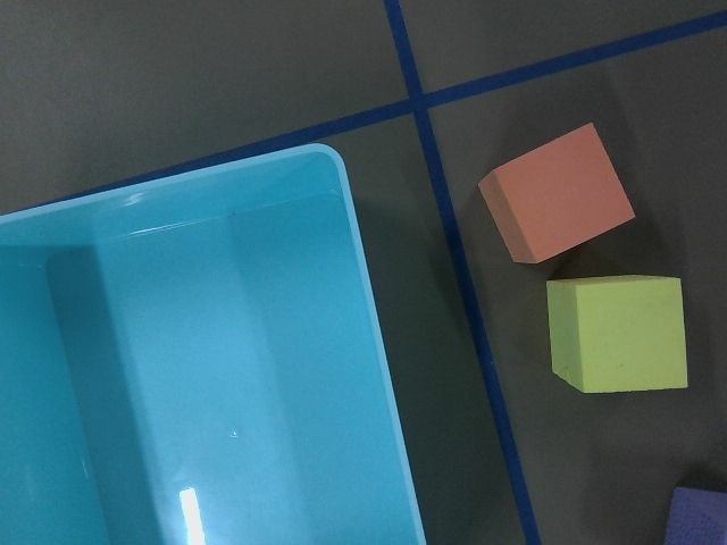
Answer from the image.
Pixel (6, 514) and pixel (446, 436): distance?
Options: 27.5 centimeters | 44.7 centimeters
=> 27.5 centimeters
I need the actual distance from pixel (486, 346) to pixel (184, 184), not the on-screen one.
Options: 45.9 centimeters | 31.9 centimeters | 22.2 centimeters
=> 22.2 centimeters
Determine whether pixel (130, 47) is positioned at a distance of less than 60 centimeters from the camera.
Options: No | Yes
=> Yes
pixel (486, 346) vs pixel (184, 184), which is further away
Options: pixel (486, 346) | pixel (184, 184)
=> pixel (486, 346)
What's the z-distance of pixel (665, 162) from the camera?
Options: 16.2 centimeters | 77.4 centimeters | 7.4 centimeters | 35.4 centimeters
=> 35.4 centimeters
Which one is deeper in the image, pixel (6, 514) or pixel (533, 479)?
Options: pixel (6, 514) | pixel (533, 479)
=> pixel (533, 479)
what is distance of pixel (446, 436) to the camera
Options: 36.9 centimeters | 54.3 centimeters
=> 36.9 centimeters
